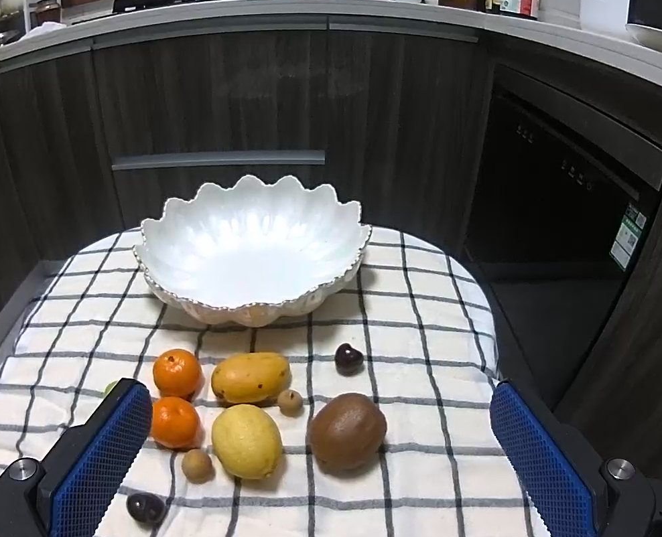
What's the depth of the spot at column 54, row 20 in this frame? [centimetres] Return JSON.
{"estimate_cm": 108.2}
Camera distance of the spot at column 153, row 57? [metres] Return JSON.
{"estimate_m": 0.843}
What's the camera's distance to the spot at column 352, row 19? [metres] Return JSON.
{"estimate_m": 0.818}
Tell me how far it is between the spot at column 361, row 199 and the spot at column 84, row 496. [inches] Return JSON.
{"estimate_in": 42.1}
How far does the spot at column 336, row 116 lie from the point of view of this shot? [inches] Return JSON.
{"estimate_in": 37.9}
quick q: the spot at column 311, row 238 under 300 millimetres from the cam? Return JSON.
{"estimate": false}
